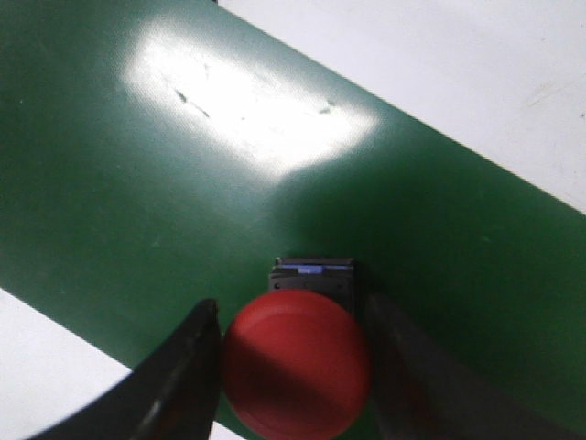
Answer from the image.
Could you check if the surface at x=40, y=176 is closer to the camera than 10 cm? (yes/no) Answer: no
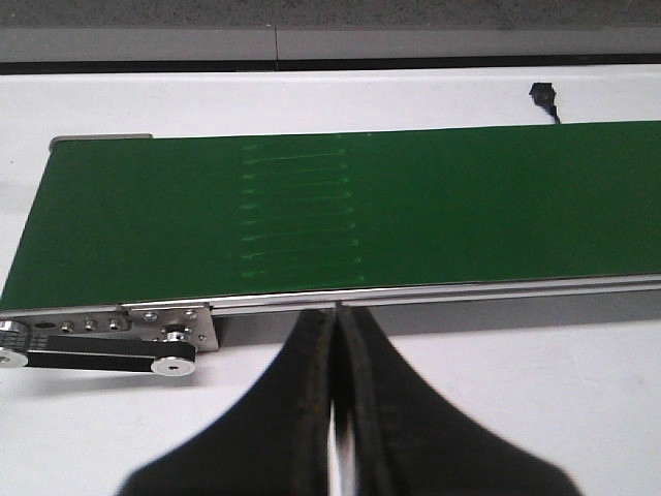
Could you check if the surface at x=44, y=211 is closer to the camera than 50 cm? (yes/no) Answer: yes
